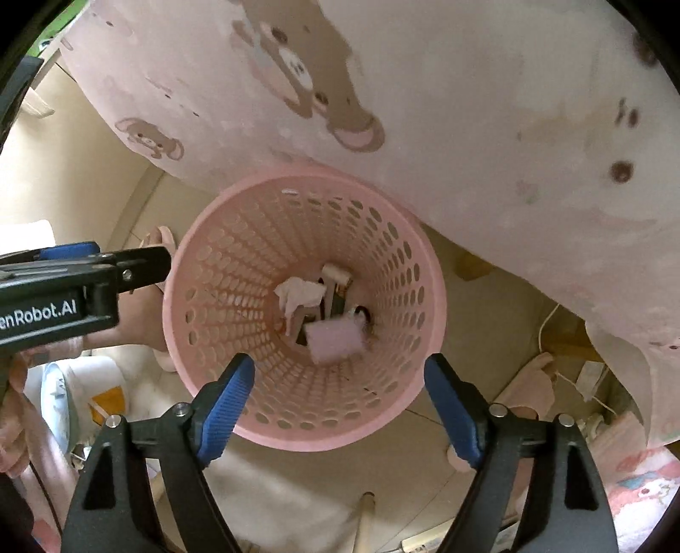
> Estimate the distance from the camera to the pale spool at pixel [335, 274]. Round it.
0.41 m
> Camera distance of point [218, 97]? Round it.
0.11 m
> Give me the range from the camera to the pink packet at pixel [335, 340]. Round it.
0.39 m
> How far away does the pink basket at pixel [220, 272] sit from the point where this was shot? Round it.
0.27 m
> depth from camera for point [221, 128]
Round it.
0.17 m
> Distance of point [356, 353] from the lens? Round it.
0.38 m
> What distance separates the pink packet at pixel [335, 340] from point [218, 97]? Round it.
0.35 m
